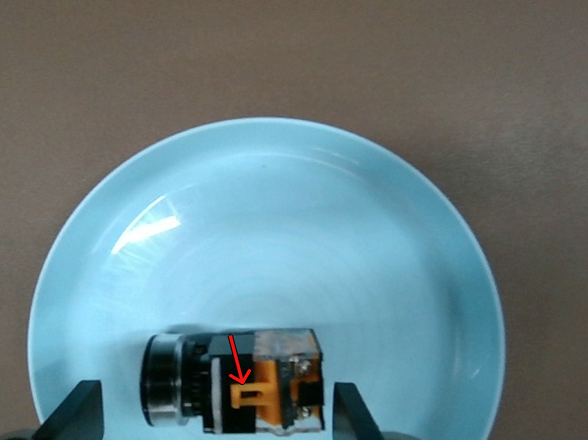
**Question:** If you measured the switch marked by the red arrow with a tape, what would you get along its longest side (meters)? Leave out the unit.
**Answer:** 0.066

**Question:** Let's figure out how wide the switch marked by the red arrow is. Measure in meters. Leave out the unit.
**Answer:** 0.037

